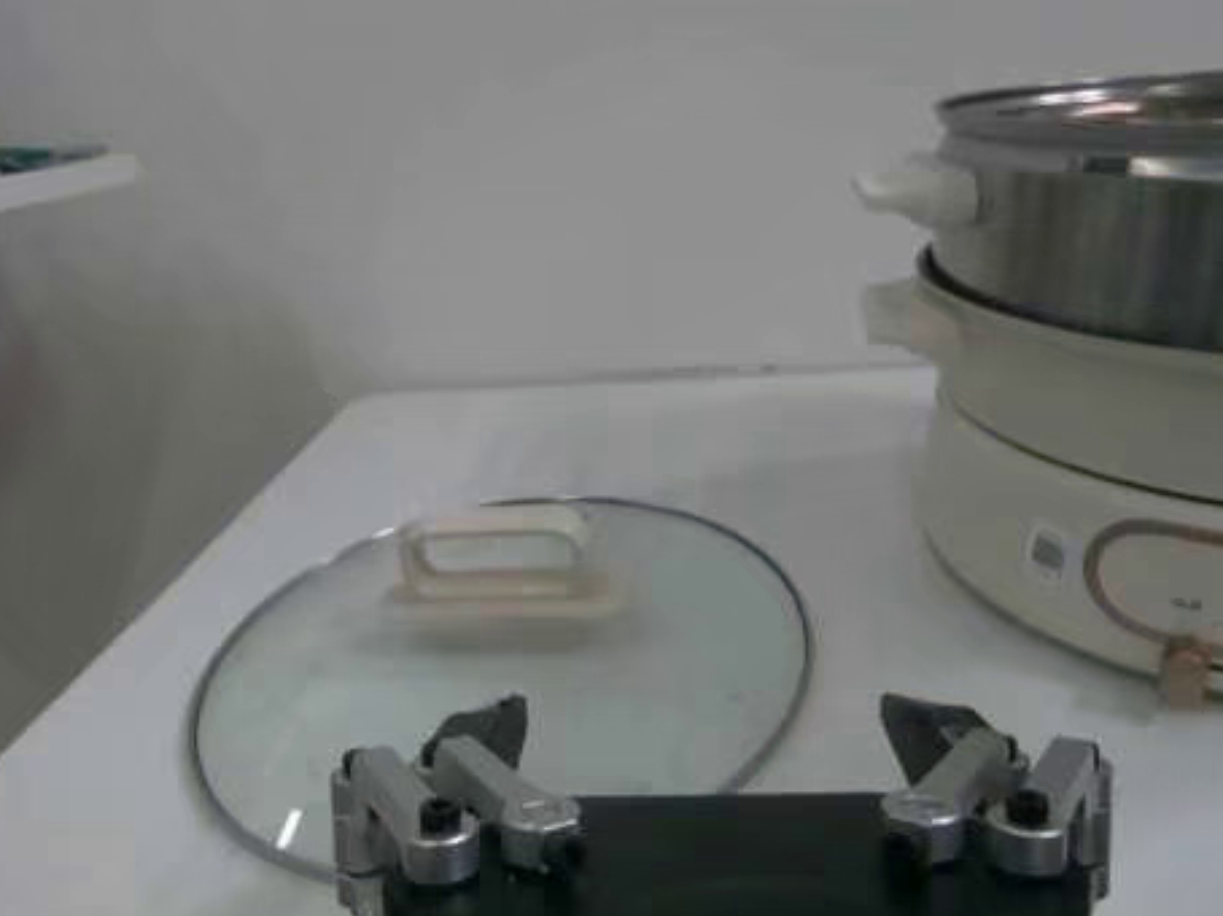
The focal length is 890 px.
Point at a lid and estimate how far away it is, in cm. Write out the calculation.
Location: (602, 607)
Edges: (191, 738), (802, 606)
Span in the image = sqrt((802 - 191)^2 + (738 - 606)^2) = 625 px
Actual span: about 28.1 cm
Depth = focal length * actual span / span in the image = 890 * 28.1 / 625 = 40.0 cm
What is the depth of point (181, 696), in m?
0.406
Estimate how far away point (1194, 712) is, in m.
0.355
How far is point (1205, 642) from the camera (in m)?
0.334
